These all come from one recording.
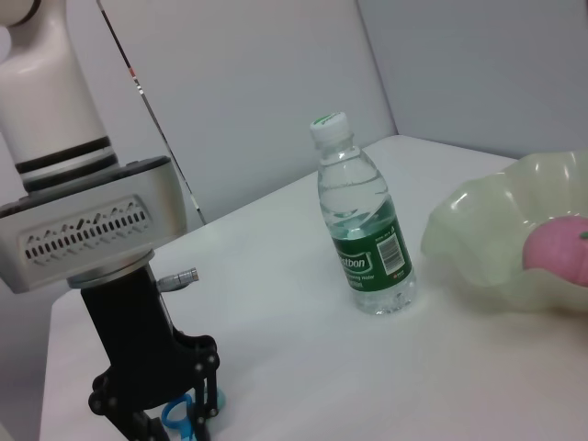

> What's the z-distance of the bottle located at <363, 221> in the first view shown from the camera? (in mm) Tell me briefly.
Its depth is about 455 mm.
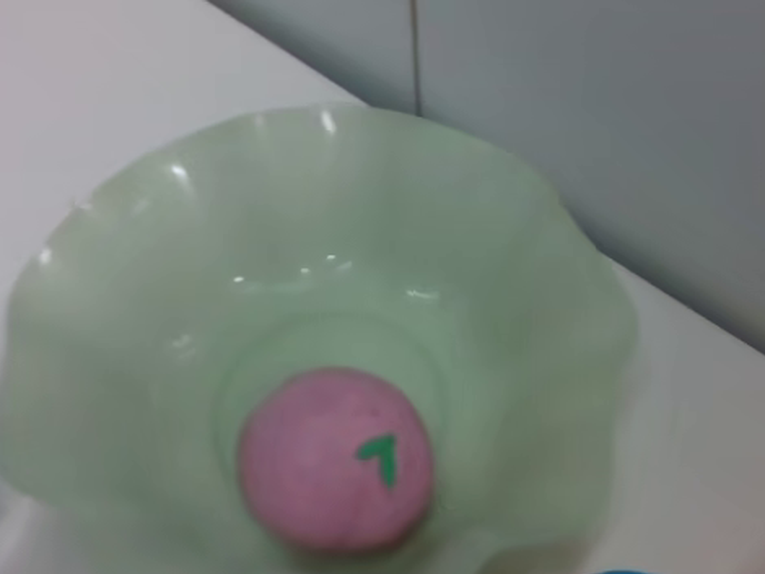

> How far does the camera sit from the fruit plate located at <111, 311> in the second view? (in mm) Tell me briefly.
It's 373 mm away.
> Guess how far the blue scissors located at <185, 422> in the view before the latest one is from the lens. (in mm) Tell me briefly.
The depth is 451 mm.
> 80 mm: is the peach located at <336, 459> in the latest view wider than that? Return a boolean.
False
